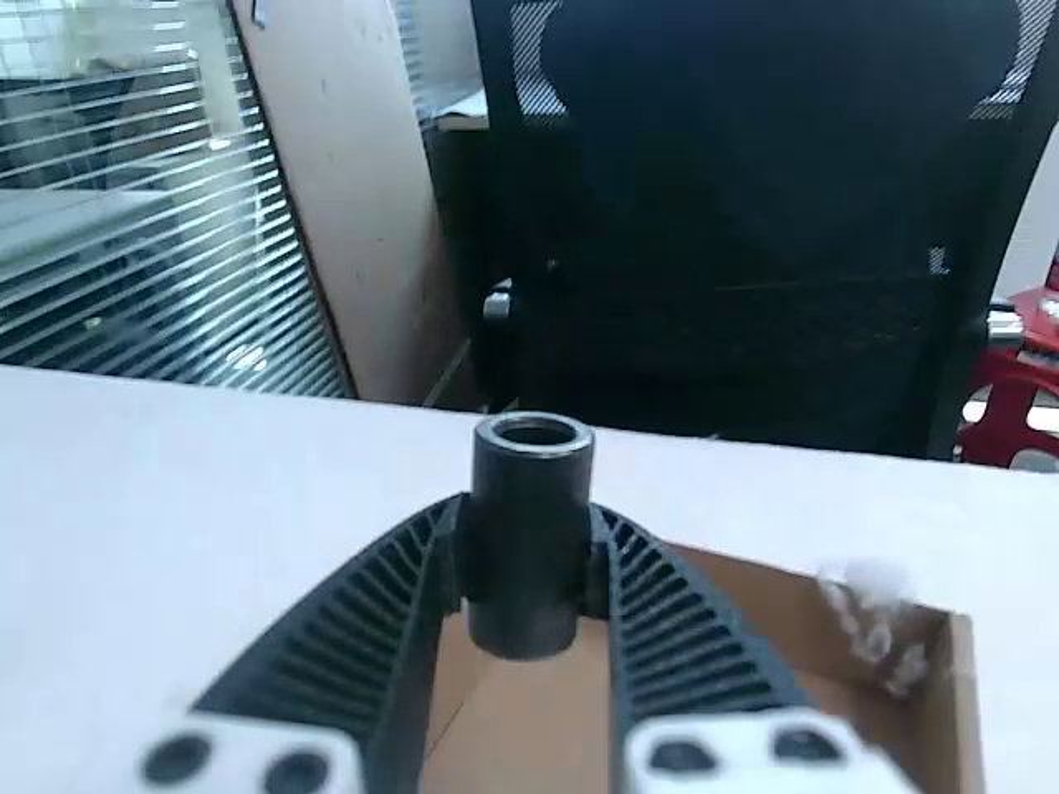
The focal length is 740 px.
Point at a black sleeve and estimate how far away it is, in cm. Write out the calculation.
Position in the image: (530, 554)
Edge pixels: (521, 661), (530, 413)
Apparent size = √((530 − 521)² + (661 − 413)²) = 248 px
True size ≈ 4.2 cm
Distance = focal length × true size ÷ apparent size = 740 × 4.2 ÷ 248 = 12.5 cm
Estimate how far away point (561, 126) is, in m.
0.624
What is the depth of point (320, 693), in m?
0.084
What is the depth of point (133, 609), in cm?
33.1
